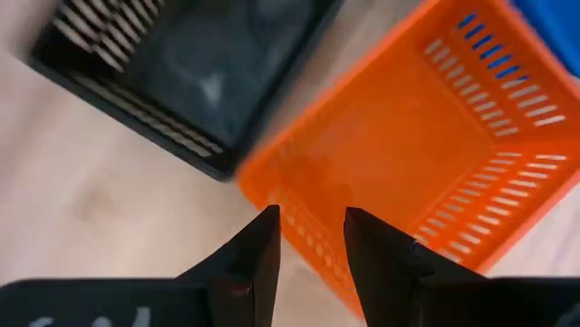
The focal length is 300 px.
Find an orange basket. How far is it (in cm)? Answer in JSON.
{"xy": [426, 155], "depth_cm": 19.1}
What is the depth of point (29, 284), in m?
0.035
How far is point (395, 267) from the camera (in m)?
0.069
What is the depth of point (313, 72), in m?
0.187
